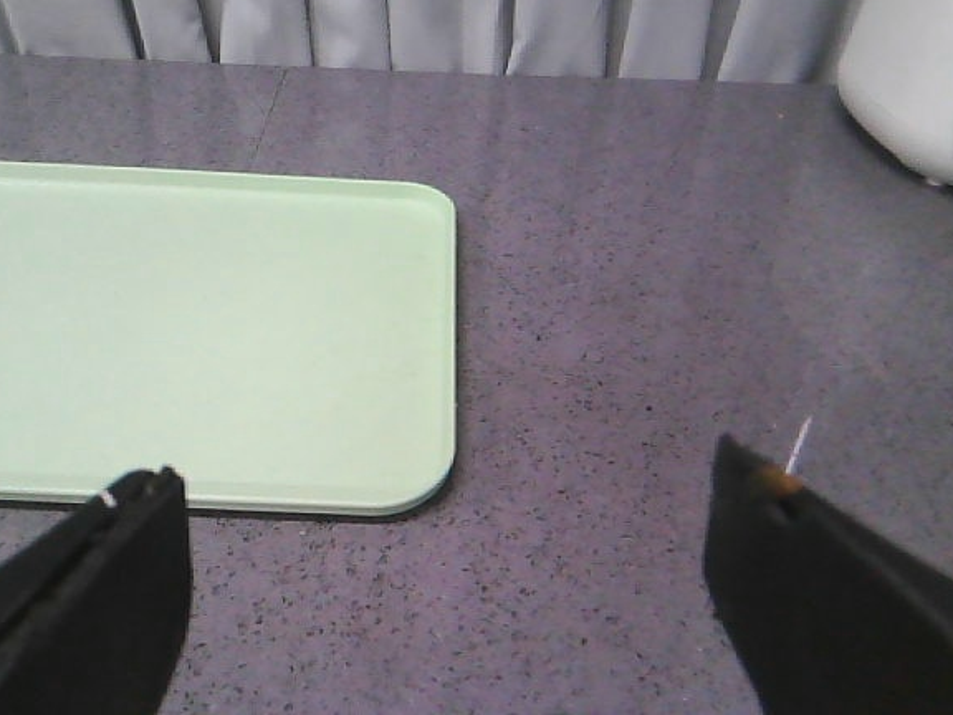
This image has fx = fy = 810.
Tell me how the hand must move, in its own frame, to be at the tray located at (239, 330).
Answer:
Left 4.1 in / down 3.7 in / forward 11.6 in
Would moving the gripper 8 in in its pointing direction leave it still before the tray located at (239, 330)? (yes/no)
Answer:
Yes
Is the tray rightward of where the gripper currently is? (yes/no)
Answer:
No
